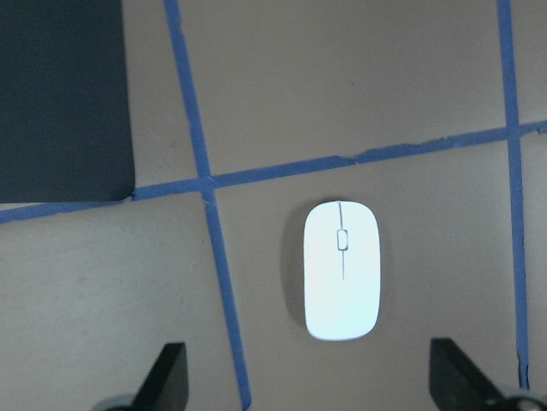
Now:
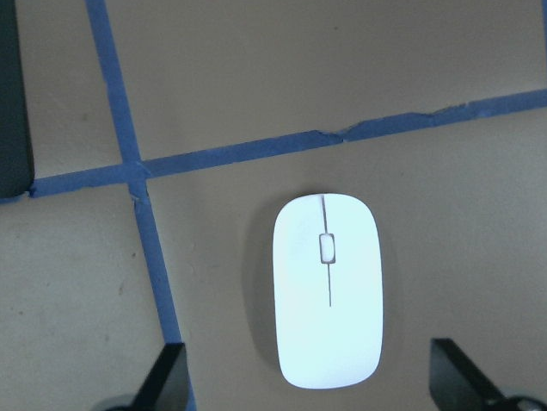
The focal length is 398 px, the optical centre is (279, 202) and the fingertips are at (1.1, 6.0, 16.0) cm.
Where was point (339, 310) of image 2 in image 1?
[349, 282]
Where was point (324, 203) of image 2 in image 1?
[340, 208]
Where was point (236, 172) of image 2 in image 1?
[278, 184]
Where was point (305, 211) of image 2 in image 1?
[327, 213]
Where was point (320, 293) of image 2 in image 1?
[337, 270]
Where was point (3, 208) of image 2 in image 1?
[111, 208]
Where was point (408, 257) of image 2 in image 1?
[399, 246]
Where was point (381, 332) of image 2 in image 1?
[379, 299]
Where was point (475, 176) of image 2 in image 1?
[450, 189]
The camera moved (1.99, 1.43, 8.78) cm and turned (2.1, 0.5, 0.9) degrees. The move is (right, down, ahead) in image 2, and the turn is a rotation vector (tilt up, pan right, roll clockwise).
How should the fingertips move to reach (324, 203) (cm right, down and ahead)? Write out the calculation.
In image 1: (340, 208)
Lens distortion: small
Corrected for the turn = (340, 208) rotated by (-2.1, -0.5, -0.9) degrees = (337, 222)
Disparity in y = 222 − 203 = 19 px
Pixels from centre = 222 − 202 = 20 px
Depth = (focal length × move down − pixels from centre × move ahead) / disparity = (398 × 1.43 − 20 × 8.78) / 19 = (569.14 − 175.6) / 19 = 393.54 / 19 = 20.7 cm
Right of the camera = (x − centre x) × depth / focal length = (324 − 279) × 20.7 / 398 = 2.3 cm
Down from the camera = (y − centre y) × depth / focal length = (203 − 202) × 20.7 / 398 = 0.1 cm
From the fingertips = (right, down, depth) − fingertips = (2.3, 0.1, 20.7) − (1.1, 6.0, 16.0) = (1.2, -5.9, 4.7) cm
Would the fingertips close on that exact spot? no
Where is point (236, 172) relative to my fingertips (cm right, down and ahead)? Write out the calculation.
In image 1: (278, 184)
Lens distortion: small
Corrected for the turn = (278, 184) rotated by (-2.1, -0.5, -0.9) degrees = (274, 199)
Disparity in x = 274 − 236 = 38 px
Pixels from centre = 274 − 279 = -5 px
Depth = (focal length × move right − pixels from centre × move ahead) / disparity = (398 × 1.99 − (-5) × 8.78) / 38 = (792.02 − (-43.9)) / 38 = 835.92 / 38 = 22.0 cm
Right of the camera = (x − centre x) × depth / focal length = (236 − 279) × 22.0 / 398 = -2.4 cm
Down from the camera = (y − centre y) × depth / focal length = (172 − 202) × 22.0 / 398 = -1.7 cm
From the fingertips = (right, down, depth) − fingertips = (-2.4, -1.7, 22.0) − (1.1, 6.0, 16.0) = (-3.5, -7.7, 6.0) cm
Would the fingertips close on that exact spot? no
